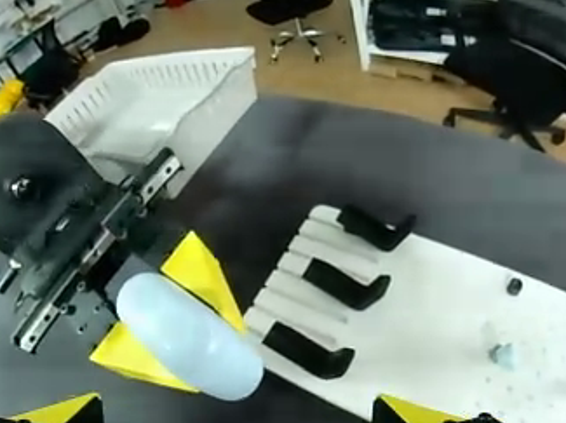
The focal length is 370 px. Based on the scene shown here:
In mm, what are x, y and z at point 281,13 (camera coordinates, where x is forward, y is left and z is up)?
(1950, -15, 1177)

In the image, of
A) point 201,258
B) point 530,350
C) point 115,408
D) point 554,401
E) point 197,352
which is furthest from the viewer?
point 115,408

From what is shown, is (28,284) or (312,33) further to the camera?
(312,33)

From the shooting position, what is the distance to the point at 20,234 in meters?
0.154

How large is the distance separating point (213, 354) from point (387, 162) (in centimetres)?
33.0

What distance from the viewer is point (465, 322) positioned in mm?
250

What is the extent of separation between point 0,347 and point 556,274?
1.990 ft

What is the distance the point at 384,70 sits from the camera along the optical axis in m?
1.887

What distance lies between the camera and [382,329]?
0.861ft

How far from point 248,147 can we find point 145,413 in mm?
324

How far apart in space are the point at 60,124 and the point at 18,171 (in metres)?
0.495

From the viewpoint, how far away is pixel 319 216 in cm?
34.7

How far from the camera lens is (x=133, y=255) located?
17.3cm

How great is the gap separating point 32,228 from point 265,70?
2205mm

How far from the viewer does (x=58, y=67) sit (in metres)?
2.175

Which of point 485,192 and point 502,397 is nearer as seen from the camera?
point 502,397

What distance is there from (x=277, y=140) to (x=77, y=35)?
175.33 inches

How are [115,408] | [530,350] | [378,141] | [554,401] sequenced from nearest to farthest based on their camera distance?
1. [554,401]
2. [530,350]
3. [115,408]
4. [378,141]

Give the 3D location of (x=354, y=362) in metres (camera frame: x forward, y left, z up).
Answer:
(0.251, -0.054, -0.109)

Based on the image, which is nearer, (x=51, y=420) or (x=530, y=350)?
(x=51, y=420)

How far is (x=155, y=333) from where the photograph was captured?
3.92 inches

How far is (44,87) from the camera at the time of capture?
7.108 feet

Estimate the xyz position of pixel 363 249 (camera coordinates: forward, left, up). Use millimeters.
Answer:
(314, -69, -32)
